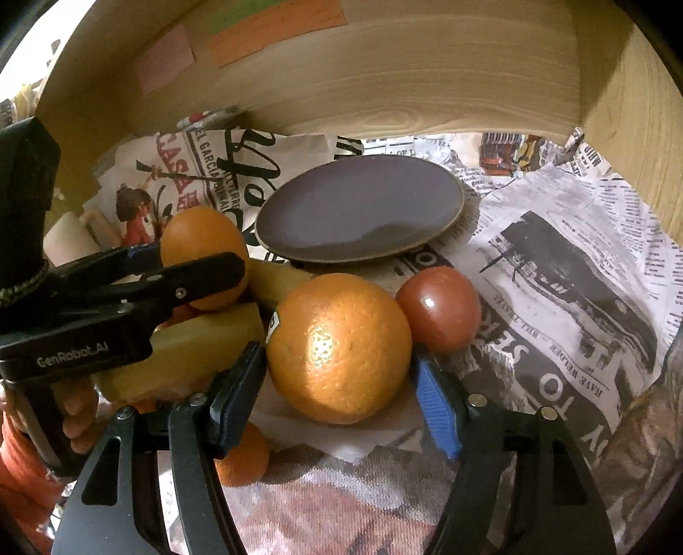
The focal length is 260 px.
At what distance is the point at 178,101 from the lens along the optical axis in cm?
31.7

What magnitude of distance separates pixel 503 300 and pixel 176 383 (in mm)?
204

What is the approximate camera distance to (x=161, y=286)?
0.298ft

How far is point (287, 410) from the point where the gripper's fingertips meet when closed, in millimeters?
42

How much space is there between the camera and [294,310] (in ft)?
0.332

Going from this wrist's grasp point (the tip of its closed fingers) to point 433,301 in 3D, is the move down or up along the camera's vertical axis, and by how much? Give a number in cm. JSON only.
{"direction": "up", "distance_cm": 2.8}

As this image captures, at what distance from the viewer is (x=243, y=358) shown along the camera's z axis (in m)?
0.096

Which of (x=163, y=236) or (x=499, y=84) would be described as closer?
(x=163, y=236)

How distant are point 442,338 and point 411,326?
0.62 inches

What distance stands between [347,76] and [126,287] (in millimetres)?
343

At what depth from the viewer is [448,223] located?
0.172m

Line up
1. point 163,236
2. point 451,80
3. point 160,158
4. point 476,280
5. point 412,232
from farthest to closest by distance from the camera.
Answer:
point 160,158 → point 451,80 → point 412,232 → point 476,280 → point 163,236

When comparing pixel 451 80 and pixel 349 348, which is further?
pixel 451 80

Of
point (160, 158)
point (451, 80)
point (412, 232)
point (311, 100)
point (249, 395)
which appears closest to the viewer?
point (249, 395)

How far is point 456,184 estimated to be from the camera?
21.3cm

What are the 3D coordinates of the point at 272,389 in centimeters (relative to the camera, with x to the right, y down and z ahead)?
(-3.6, 6.1, 14.0)

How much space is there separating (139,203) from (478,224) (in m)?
0.437

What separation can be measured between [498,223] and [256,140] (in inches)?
11.35

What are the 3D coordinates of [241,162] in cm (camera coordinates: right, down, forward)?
(-12.0, -15.7, 30.2)

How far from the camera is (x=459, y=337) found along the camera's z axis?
0.110 m

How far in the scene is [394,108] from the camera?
0.943 ft

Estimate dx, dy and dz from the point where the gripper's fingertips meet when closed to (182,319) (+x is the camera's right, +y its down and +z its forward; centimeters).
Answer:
(-10.0, -1.3, 2.2)

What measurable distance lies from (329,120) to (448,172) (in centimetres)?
19.3

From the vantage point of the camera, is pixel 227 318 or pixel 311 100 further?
pixel 311 100

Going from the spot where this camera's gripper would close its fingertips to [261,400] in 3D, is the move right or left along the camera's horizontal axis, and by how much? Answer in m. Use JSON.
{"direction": "left", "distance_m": 0.043}

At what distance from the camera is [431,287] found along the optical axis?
0.116m

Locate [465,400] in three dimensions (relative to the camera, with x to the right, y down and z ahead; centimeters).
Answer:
(4.1, 3.7, 7.0)
